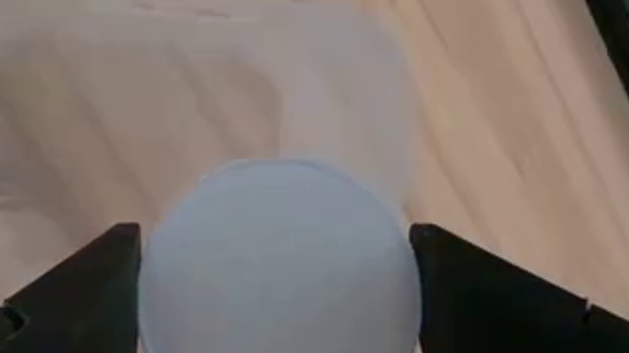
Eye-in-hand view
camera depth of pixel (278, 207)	10 centimeters
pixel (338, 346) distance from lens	10 centimeters
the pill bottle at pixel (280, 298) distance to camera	10 centimeters
